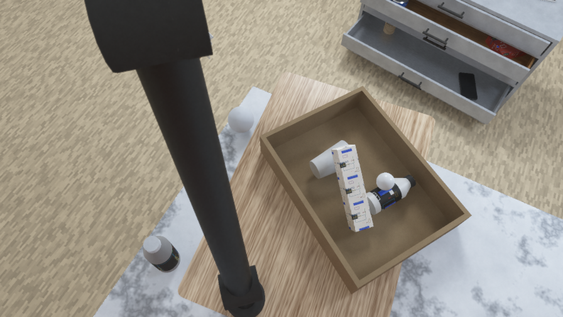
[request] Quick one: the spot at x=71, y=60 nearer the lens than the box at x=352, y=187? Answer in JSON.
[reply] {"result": false}
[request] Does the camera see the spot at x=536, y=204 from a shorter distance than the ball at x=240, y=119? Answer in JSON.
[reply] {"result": false}
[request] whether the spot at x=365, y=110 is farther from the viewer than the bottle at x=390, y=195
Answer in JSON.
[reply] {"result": true}
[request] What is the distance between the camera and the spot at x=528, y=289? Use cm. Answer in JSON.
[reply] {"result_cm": 84.9}
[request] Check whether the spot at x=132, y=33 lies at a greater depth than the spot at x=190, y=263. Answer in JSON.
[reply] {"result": false}
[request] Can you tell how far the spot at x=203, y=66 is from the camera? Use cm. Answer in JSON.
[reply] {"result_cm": 198.3}
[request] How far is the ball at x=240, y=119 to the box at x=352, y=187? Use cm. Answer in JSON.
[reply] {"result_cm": 31.8}
